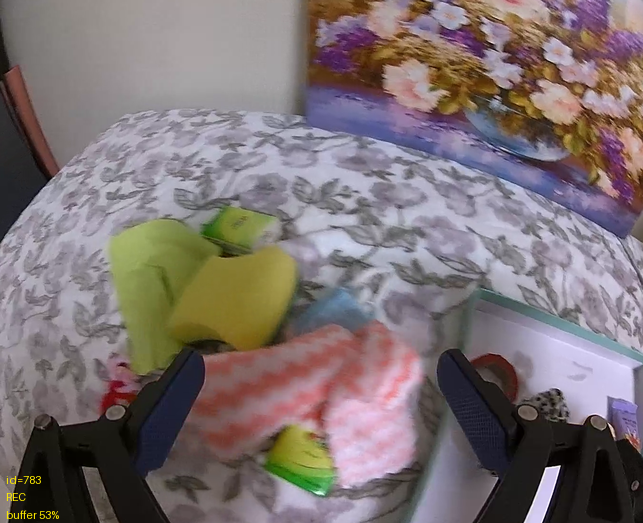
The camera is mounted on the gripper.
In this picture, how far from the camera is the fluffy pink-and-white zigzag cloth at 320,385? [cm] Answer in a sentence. The z-distance from the camera to the fluffy pink-and-white zigzag cloth at 320,385 is 14.5 cm.
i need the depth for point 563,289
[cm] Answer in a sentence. The estimated depth of point 563,289 from the camera is 25.1 cm.
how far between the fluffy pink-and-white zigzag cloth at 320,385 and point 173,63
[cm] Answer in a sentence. The straight-line distance between the fluffy pink-and-white zigzag cloth at 320,385 and point 173,63 is 64.9 cm.
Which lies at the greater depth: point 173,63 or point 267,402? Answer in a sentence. In terms of distance to the camera, between point 173,63 and point 267,402 the larger belongs to point 173,63.
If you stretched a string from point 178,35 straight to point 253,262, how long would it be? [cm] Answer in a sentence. The vector from point 178,35 to point 253,262 has a length of 54.9 cm.
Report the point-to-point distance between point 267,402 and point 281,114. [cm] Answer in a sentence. The Euclidean distance from point 267,402 to point 281,114 measures 46.0 cm.
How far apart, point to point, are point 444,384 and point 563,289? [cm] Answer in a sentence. Taking depth into account, point 444,384 and point 563,289 are 27.6 cm apart.
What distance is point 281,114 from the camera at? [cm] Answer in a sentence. The distance from the camera to point 281,114 is 45.6 cm.
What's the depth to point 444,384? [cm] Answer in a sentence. From the viewpoint of this photo, point 444,384 is 10.1 cm away.
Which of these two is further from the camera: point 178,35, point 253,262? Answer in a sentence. Comparing point 253,262 and point 178,35, the more distant object is point 178,35.
